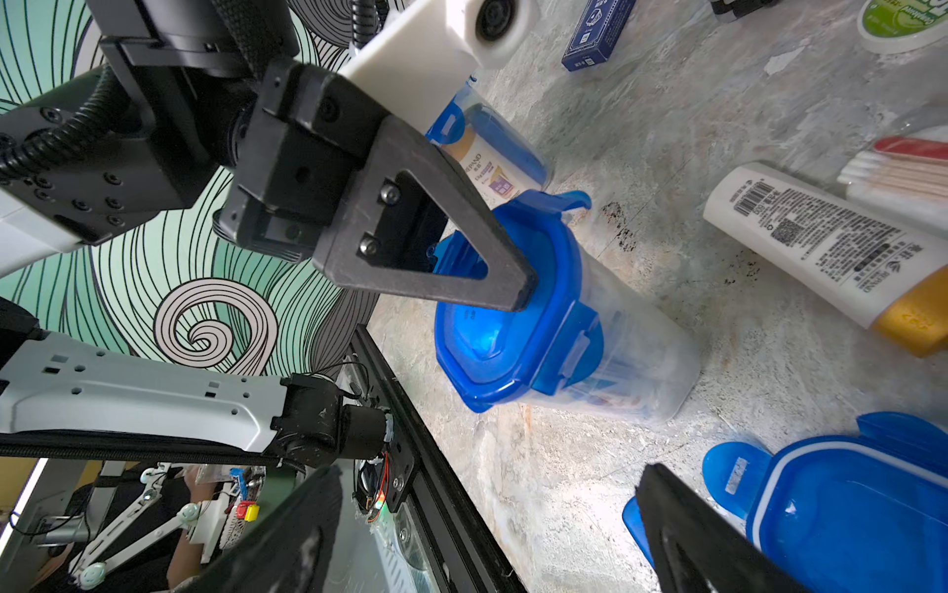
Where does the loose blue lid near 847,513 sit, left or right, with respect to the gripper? right
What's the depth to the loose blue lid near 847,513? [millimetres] 143
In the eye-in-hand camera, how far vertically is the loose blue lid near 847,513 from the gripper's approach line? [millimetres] 55 down
